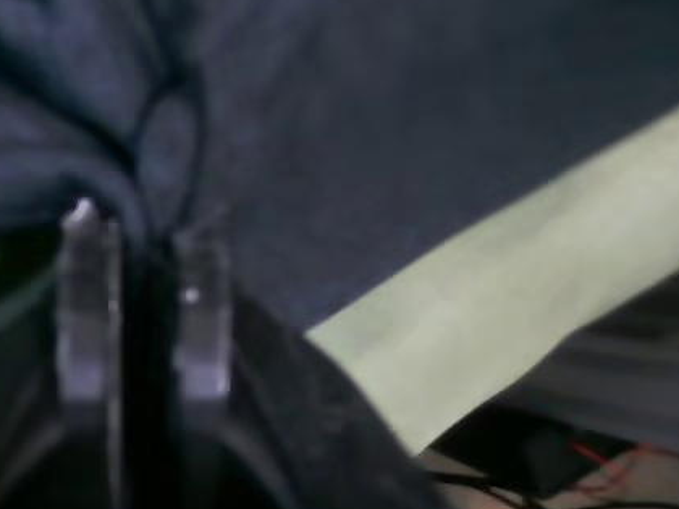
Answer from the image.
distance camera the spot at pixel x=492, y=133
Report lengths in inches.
Approx. 6.8 in
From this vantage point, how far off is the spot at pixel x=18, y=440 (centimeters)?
Approx. 7.8 cm
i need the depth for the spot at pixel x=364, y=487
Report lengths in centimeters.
Approx. 7.5 cm
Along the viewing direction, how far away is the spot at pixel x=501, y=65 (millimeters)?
Approx. 177 mm
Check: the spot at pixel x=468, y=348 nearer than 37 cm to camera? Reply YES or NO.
YES
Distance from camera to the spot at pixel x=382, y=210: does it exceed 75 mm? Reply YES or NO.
YES
